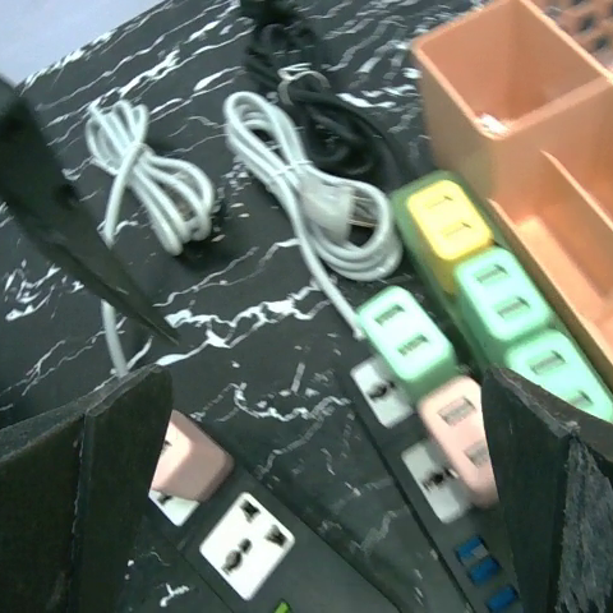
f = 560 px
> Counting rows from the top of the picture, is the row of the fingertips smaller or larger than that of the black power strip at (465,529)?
Smaller.
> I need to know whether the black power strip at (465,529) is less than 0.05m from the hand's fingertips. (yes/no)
No.
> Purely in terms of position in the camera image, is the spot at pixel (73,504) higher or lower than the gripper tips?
Lower.
